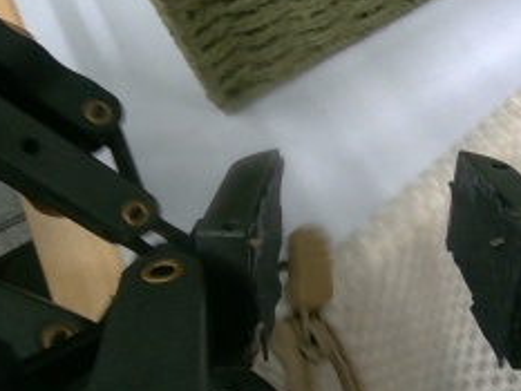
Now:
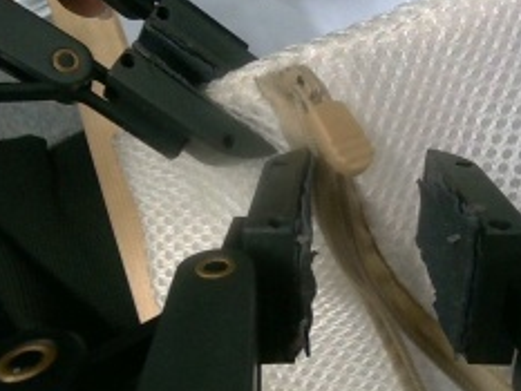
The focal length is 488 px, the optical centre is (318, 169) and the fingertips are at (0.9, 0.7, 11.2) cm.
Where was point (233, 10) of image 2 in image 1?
[193, 136]
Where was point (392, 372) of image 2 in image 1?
out of view
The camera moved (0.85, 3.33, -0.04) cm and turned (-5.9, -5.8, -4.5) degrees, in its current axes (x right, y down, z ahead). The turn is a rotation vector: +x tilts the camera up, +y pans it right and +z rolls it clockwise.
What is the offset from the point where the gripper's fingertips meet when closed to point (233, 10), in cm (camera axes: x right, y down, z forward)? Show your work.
Same point in image 1: (193, 136)
Lens distortion: small
Corrected for the turn = (193, 136) rotated by (5.9, 5.8, 4.5) degrees = (248, 78)
Disparity in y = 78 - 10 = 68 px
Pixels from centre = 78 - 169 = -91 px
Depth = (focal length × move down - pixels from centre × move ahead) / disparity = (488 × 3.33 - (-91) × (-0.04)) / 68 = (1625.04 - 3.64) / 68 = 1621.4 / 68 = 23.8 cm
Right of the camera = (x - centre x) × depth / focal length = (233 - 318) × 23.8 / 488 = -4.1 cm
Down from the camera = (y - centre y) × depth / focal length = (10 - 169) × 23.8 / 488 = -7.8 cm
From the fingertips = (right, down, depth) - fingertips = (-4.1, -7.8, 23.8) - (0.9, 0.7, 11.2) = (-5.0, -8.5, 12.6) cm
If I closed now, would that point be between the fingertips? no
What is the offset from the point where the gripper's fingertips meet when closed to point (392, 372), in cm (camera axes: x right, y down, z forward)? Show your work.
Same point in image 1: out of view, so can't triangulate
Estimated depth ≈ 14.6 cm
Right of the camera = (x - centre x) × depth / focal length = (392 - 318) × 14.6 / 488 = 2.2 cm
Down from the camera = (y - centre y) × depth / focal length = (372 - 169) × 14.6 / 488 = 6.1 cm
From the fingertips = (right, down, depth) - fingertips = (2.2, 6.1, 14.6) - (0.9, 0.7, 11.2) = (1.3, 5.4, 3.4) cm
If I closed now, would that point be between the fingertips? no
